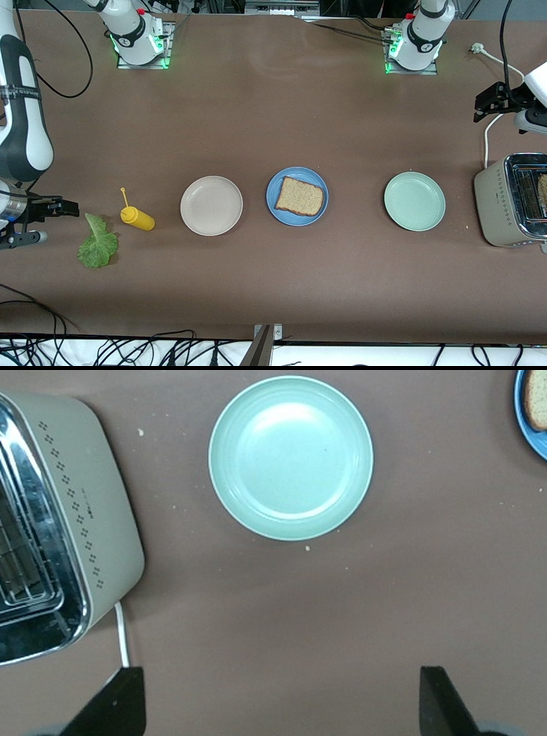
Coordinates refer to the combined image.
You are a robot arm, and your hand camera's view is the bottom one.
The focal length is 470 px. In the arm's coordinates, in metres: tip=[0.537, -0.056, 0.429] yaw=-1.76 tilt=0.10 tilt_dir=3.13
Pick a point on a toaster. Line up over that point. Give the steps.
Toaster: pixel (81, 508)
Spot straight below the gripper: (299, 486)
Offset right in the image ≈ -0.210 m
Offset up in the image ≈ 0.003 m
Image right, in the arm's axes = (cos(yaw), sin(yaw)) = (cos(-1.76), sin(-1.76)) = (-0.188, -0.982)
Image up, in the arm's axes = (-sin(yaw), cos(yaw)) = (0.982, -0.188)
Move = offset right × image right + offset up × image up = -0.210 × (-0.188, -0.982) + 0.003 × (0.982, -0.188) = (0.042, 0.206) m
New position = tip + move = (0.537, -0.056) + (0.042, 0.206) = (0.579, 0.150) m
Distance to move = √(0.042² + 0.206²) = 0.210 m
Lined up before the move (within 0.02 m)? 0.210 ≥ 0.02, so no
